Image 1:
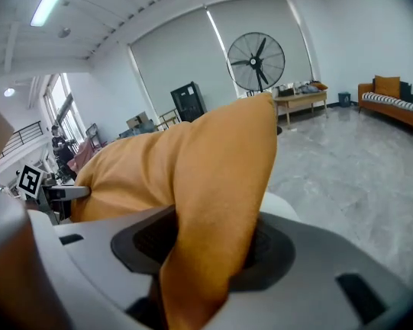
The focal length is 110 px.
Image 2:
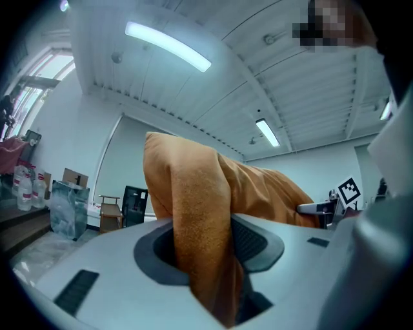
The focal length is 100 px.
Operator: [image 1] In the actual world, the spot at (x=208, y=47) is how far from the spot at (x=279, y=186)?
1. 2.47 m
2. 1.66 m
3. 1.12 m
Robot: 1.
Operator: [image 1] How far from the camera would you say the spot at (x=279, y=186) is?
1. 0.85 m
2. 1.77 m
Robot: 1.
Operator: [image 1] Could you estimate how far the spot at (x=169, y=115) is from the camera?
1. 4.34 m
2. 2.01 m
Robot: 2.
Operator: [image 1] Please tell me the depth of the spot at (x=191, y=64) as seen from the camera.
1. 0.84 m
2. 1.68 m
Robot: 2.
